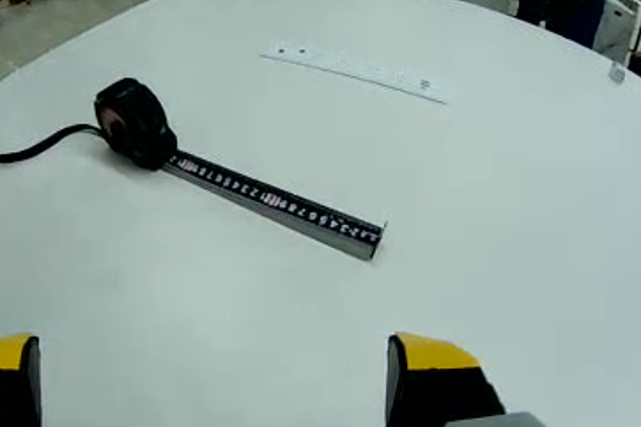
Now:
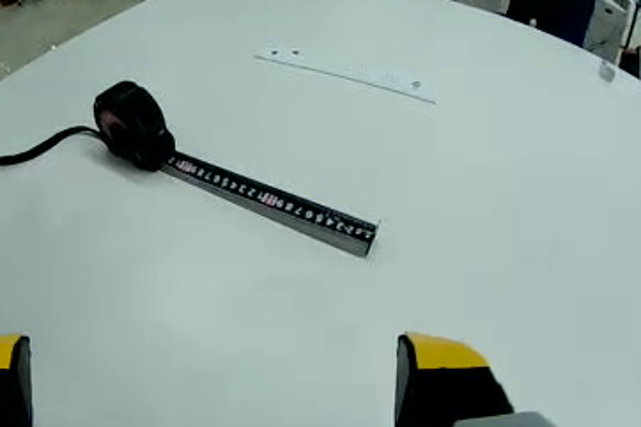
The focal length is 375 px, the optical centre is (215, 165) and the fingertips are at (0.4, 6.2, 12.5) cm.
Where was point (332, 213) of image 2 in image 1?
[336, 215]
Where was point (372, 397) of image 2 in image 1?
[372, 403]
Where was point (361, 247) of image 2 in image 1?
[366, 250]
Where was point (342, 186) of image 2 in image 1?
[347, 188]
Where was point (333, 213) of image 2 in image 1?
[338, 215]
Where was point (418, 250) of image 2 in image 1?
[423, 253]
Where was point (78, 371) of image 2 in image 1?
[78, 372]
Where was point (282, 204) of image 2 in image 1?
[285, 205]
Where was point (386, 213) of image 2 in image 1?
[392, 215]
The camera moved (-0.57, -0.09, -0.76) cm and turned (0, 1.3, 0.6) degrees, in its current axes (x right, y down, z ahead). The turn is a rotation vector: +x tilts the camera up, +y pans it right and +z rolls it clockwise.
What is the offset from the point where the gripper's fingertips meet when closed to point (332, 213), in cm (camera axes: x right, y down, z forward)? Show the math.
Same point in image 1: (336, 215)
Lens distortion: small
With the camera's turn undone = (336, 215) rotated by (0, -1.3, -0.6) degrees = (327, 213)
Disparity in x = 327 − 332 = -5 px, too small to triangulate
Depth by eye ≈ 31.6 cm
Right of the camera ≈ 10.2 cm
Down from the camera ≈ 4.2 cm
From the fingertips = (right, down, depth) − fingertips = (10.2, 4.2, 31.6) − (0.4, 6.2, 12.5) = (9.8, -2.0, 19.1) cm
Between the fingers? no
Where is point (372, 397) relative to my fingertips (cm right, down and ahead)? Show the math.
Same point in image 1: (372, 403)
Lens distortion: too large to triangulate
Depth by eye ≈ 20.6 cm
Right of the camera ≈ 10.8 cm
Down from the camera ≈ 16.0 cm
From the fingertips = (right, down, depth) − fingertips = (10.8, 16.0, 20.6) − (0.4, 6.2, 12.5) = (10.4, 9.8, 8.1) cm
Between the fingers? no
